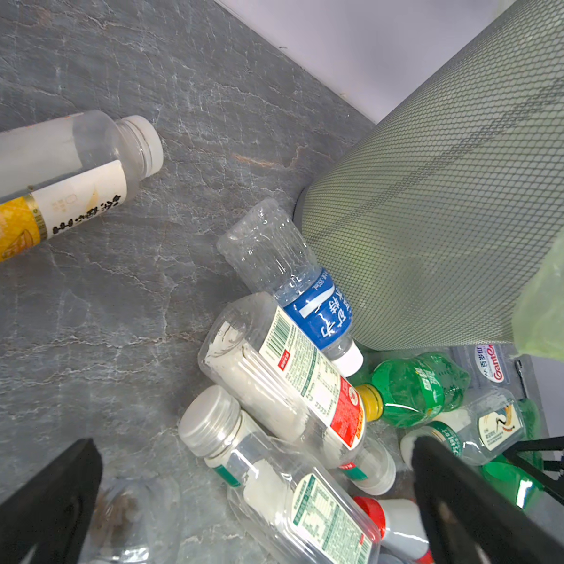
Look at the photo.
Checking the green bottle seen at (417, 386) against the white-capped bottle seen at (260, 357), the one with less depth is the white-capped bottle.
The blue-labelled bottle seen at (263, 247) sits 249 mm from the camera.
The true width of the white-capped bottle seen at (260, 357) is 64 mm.
